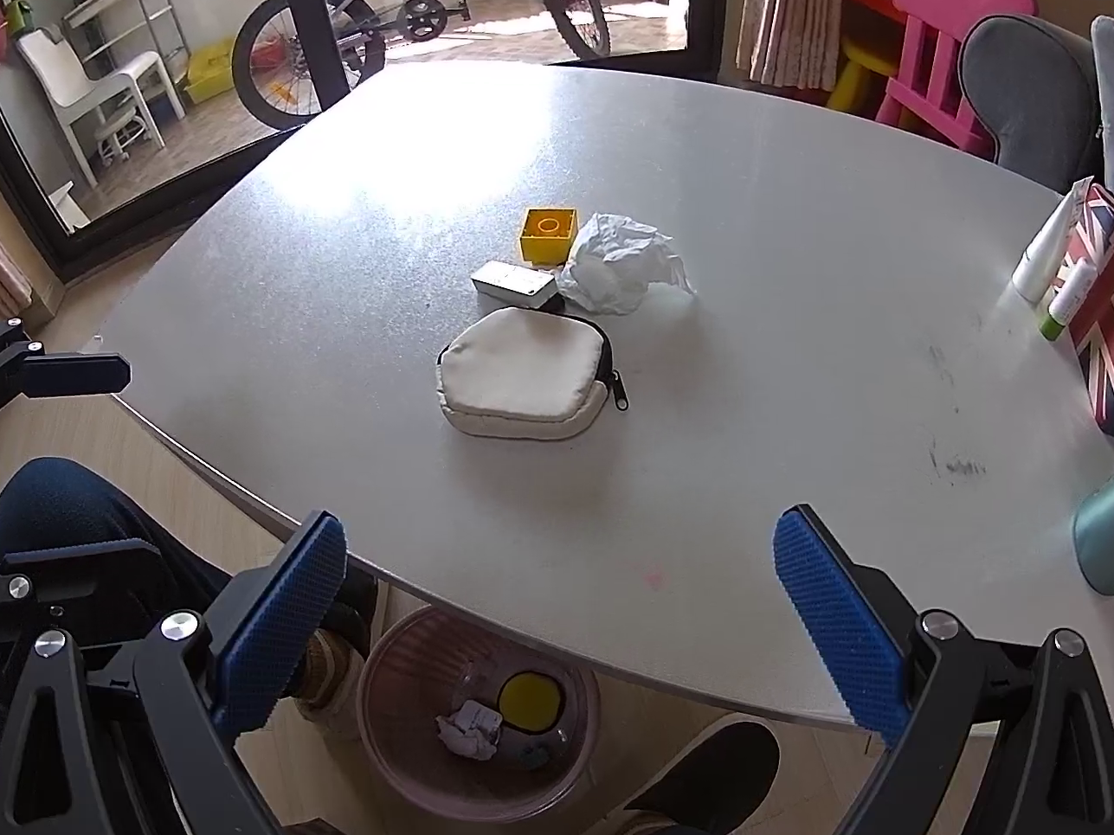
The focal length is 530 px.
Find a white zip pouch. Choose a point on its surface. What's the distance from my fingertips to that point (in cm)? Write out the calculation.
Where the fingertips would meet: pixel (562, 514), depth: about 12.9 cm
White zip pouch: pixel (524, 375), depth: about 26.0 cm
Ahead = object depth - fingertip depth = 26.0 - 12.9 = 13.1 cm
Right of the fingertips: about -1.7 cm
Down from the fingertips: about -3.3 cm
Distance = sqrt(ahead^2 + right^2 + down^2) = sqrt(13.1^2 + (-1.7)^2 + (-3.3)^2) = 13.6 cm
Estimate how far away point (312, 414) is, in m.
0.276
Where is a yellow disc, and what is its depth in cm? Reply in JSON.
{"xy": [530, 699], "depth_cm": 52.6}
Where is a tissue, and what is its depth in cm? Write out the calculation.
Pixel: (616, 253)
Opposite edges: (557, 279), (674, 245)
Apparent size = sqrt((674 - 557)^2 + (279 - 245)^2) = 122 px
Physical size: about 7.0 cm
Distance from the camera = focal length * physical size / apparent size = 530 * 7.0 / 122 = 30.4 cm
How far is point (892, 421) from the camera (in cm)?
24.1
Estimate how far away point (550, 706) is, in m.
0.519
